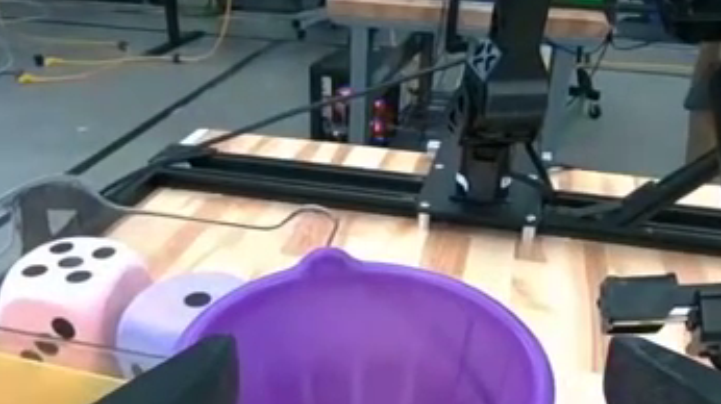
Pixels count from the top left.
the purple cup seen at (386, 390) camera distance = 0.38 m.
pixel (11, 98) camera distance = 3.70 m.
pixel (338, 90) camera distance = 2.56 m.
pixel (305, 84) camera distance = 4.01 m.
pixel (123, 196) camera distance = 0.72 m.
pixel (96, 294) camera distance = 0.44 m.
line length the purple cup seen at (386, 390) to pixel (11, 98) = 3.88 m.
